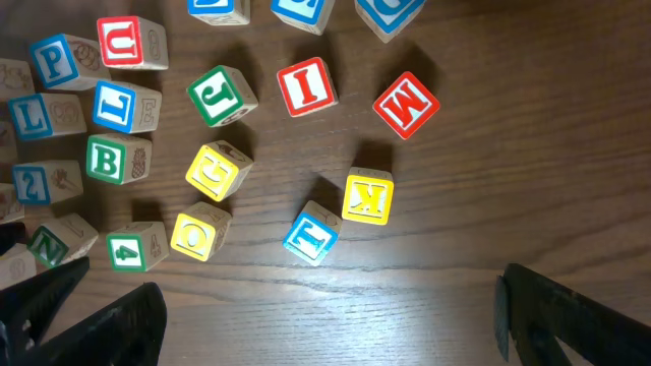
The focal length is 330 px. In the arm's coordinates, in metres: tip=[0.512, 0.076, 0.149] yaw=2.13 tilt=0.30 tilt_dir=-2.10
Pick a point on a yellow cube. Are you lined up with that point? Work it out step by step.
Yellow cube: at (201, 225)
Going straight down, the gripper lands at: (349, 203)
Offset right in the image ≈ -0.105 m
Offset up in the image ≈ -0.021 m
Image right, in the arm's axes = (cos(yaw), sin(yaw)) = (cos(2.13), sin(2.13)) = (-0.531, 0.848)
Image up, in the arm's axes = (-sin(yaw), cos(yaw)) = (-0.848, -0.531)
Move = offset right · image right + offset up · image up = -0.105 · (-0.531, 0.848) + (-0.021) · (-0.848, -0.531) = (0.074, -0.078) m
Target = tip + move = (0.512, 0.076) + (0.074, -0.078) = (0.586, -0.002) m
Length of the move = √(0.074² + (-0.078)²) = 0.108 m
Lined up (within 0.02 m)? 0.108 ≥ 0.02, so no
